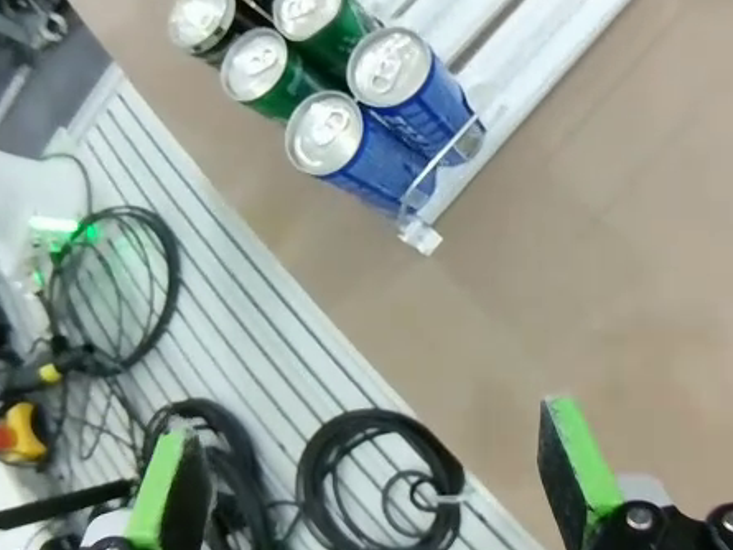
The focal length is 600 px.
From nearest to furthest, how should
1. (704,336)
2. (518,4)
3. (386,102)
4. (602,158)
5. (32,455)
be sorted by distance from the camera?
1. (386,102)
2. (704,336)
3. (602,158)
4. (518,4)
5. (32,455)

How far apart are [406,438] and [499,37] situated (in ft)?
1.298

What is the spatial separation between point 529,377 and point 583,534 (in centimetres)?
32.9

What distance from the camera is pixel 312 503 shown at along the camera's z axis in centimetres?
62.3

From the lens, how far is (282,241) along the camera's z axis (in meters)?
0.516

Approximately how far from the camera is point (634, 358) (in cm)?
38.6

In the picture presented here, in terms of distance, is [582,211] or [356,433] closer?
[582,211]

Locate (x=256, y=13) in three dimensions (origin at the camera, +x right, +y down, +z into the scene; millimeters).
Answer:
(-84, -190, 407)

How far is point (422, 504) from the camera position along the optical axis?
1.875 ft

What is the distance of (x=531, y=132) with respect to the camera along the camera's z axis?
434 millimetres

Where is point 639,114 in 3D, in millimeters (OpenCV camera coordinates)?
(201, -119, 400)

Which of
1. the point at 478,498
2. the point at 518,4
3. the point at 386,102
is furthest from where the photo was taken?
the point at 478,498

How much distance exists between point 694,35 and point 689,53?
0.67 inches

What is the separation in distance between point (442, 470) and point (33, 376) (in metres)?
0.609

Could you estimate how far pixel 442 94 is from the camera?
0.346 m

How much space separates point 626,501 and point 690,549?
0.015m

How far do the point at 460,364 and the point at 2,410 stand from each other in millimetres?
755

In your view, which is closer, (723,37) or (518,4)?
(723,37)

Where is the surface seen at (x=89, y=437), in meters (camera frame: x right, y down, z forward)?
(-0.402, 0.233, 0.782)

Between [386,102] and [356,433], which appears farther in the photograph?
[356,433]

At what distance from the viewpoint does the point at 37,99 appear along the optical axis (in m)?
2.189

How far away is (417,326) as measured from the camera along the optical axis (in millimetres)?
456

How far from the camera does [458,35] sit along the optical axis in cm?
46.0
